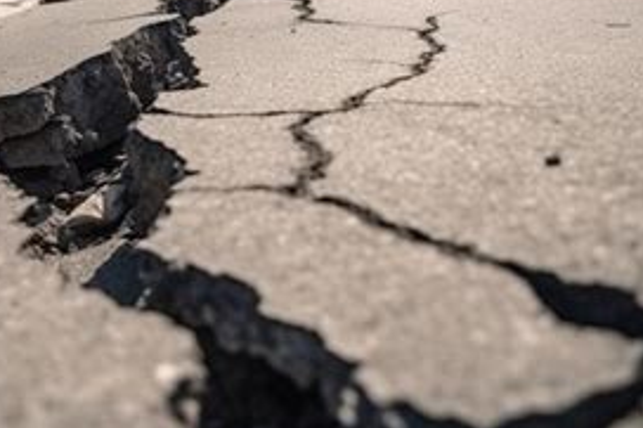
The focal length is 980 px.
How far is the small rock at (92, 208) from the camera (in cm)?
221.5
